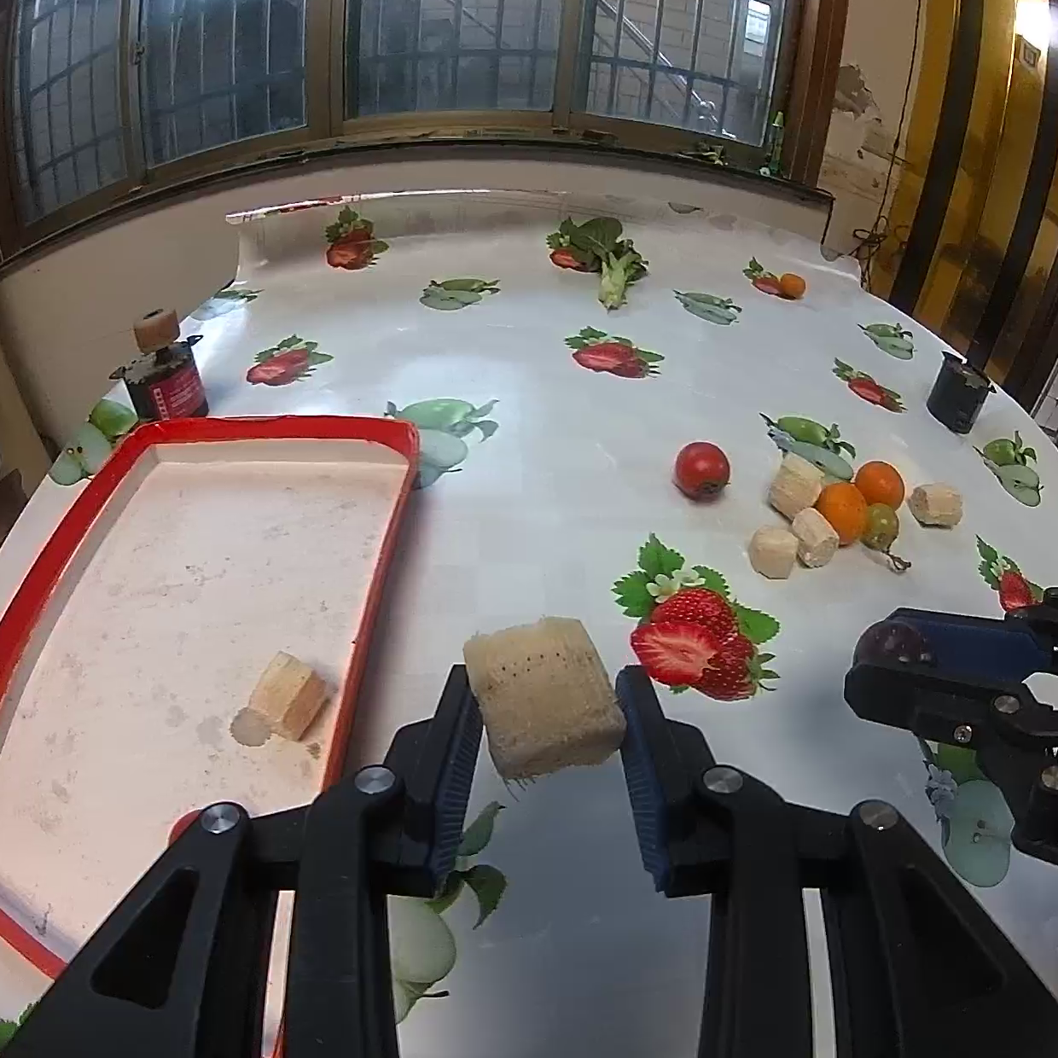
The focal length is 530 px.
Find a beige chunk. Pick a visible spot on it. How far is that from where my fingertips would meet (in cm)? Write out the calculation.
Where the fingertips would meet: at (545, 683), depth ≈ 13.1 cm
Beige chunk: at (542, 688), depth ≈ 10.7 cm
Ahead = object depth − fingertip depth = 10.7 − 13.1 = -2.4 cm
Right of the fingertips ≈ -0.1 cm
Down from the fingertips ≈ -0.5 cm
Distance = √(ahead² + right² + down²) = √((-2.4)² + (-0.1)² + (-0.5)²) = 2.5 cm
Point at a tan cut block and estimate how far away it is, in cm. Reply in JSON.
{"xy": [798, 481], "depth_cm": 26.9}
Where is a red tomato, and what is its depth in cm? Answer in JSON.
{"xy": [699, 469], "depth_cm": 27.4}
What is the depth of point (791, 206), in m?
1.135
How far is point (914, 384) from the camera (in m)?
0.459
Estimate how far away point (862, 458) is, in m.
0.341
